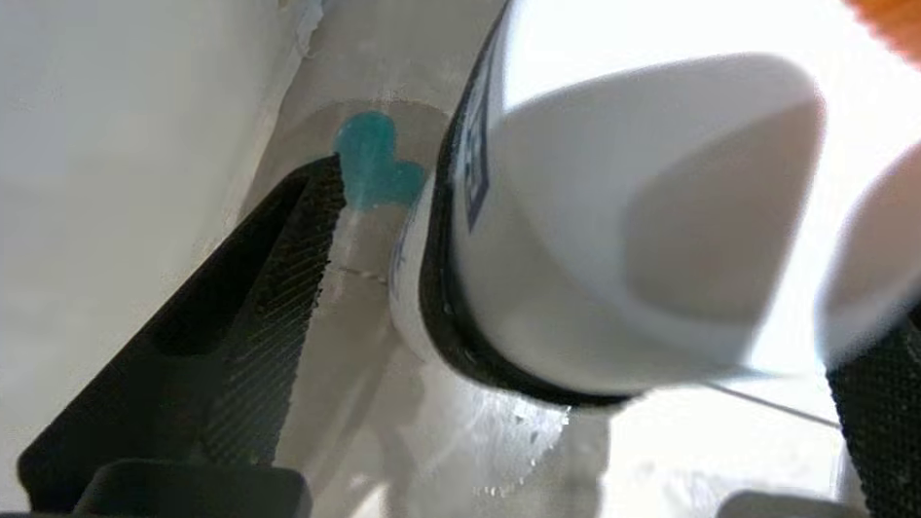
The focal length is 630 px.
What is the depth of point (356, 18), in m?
0.30
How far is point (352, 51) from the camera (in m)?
0.30
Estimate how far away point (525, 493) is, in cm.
27.7
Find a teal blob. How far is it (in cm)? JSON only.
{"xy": [383, 181], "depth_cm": 28.7}
